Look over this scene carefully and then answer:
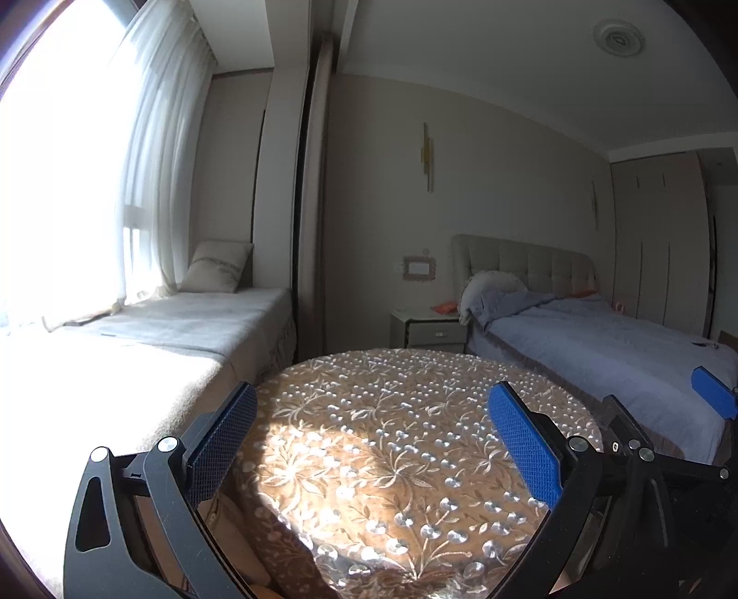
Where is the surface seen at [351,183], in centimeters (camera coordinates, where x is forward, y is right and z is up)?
(198.2, -13.8, 94.0)

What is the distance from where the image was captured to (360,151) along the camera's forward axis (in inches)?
76.64

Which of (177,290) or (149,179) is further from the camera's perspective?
(177,290)

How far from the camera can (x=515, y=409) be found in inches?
3.43

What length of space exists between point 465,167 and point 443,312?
1270 millimetres

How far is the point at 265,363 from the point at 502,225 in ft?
7.493

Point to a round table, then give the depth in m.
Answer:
(415, 415), 0.520 m

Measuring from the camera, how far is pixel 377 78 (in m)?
1.834

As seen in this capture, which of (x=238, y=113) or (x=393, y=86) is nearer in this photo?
(x=238, y=113)

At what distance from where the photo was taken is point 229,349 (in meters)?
0.525

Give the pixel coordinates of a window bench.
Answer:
[185, 323]

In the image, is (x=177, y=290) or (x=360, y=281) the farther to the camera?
(x=360, y=281)

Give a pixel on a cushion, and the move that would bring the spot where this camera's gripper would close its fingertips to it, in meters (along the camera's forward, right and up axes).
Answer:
(217, 267), offset (1.277, -0.848, 0.261)

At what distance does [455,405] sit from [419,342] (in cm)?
131.6

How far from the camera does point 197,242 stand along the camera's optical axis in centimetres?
154.0

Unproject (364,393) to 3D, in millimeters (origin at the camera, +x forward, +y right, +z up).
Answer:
(610, -13, -188)

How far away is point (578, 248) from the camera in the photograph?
247.0 centimetres

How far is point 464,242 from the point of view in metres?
2.161

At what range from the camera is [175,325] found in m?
0.660

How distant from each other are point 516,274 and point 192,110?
2.733 meters
